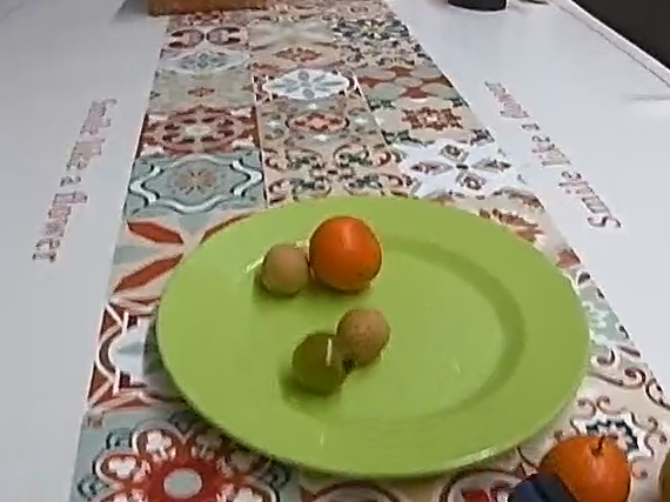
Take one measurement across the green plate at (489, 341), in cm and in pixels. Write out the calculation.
Physical size ~ 21.6 cm
Edges: (156, 337), (588, 337)
Apparent size = 588 - 156 = 432 px
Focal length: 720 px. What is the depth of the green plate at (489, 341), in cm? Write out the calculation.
Distance = focal length * physical size / apparent size = 720 * 21.6 / 432 = 36.0 cm
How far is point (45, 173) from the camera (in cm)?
55.9
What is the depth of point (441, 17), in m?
0.868
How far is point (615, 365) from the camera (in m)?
0.345
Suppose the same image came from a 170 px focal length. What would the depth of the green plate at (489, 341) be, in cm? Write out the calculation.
Distance = focal length * physical size / apparent size = 170 * 21.6 / 432 = 8.5 cm
